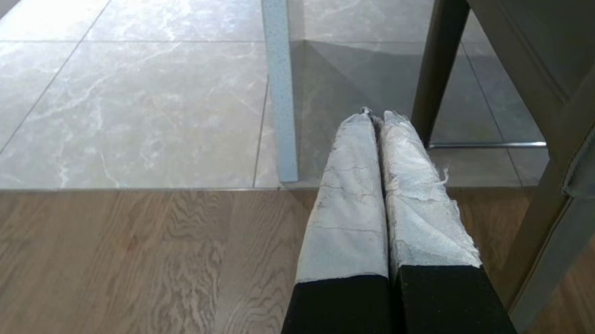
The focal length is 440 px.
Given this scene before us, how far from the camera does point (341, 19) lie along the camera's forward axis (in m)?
1.505

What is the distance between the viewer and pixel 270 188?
39.73 inches

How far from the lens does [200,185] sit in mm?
1025

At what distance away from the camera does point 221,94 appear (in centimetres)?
125.0

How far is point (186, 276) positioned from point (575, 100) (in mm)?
761

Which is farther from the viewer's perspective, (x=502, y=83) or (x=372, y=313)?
(x=502, y=83)

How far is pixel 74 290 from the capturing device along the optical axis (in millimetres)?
869

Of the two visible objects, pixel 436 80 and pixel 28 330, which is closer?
pixel 436 80

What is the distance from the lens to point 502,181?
99.2cm

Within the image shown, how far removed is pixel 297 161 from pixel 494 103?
1.982 feet

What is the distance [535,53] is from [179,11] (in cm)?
146.0

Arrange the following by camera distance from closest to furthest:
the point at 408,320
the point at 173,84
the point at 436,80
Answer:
the point at 408,320 < the point at 436,80 < the point at 173,84

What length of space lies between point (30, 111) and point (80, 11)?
1.845 ft

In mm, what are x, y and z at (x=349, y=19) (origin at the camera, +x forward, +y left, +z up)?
(1503, -183, 515)

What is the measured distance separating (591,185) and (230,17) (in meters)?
1.434

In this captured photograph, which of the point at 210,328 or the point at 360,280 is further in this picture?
the point at 210,328

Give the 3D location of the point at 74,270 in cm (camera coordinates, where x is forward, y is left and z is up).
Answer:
(89.5, 42.6, -20.0)

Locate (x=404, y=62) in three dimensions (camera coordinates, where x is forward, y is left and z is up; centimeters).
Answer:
(131.4, -33.0, 32.1)

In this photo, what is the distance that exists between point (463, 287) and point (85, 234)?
0.995 m

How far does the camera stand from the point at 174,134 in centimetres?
114.7

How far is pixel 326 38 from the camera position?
1.428 meters

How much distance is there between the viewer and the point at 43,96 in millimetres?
1273

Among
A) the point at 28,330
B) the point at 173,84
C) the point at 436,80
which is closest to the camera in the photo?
the point at 436,80
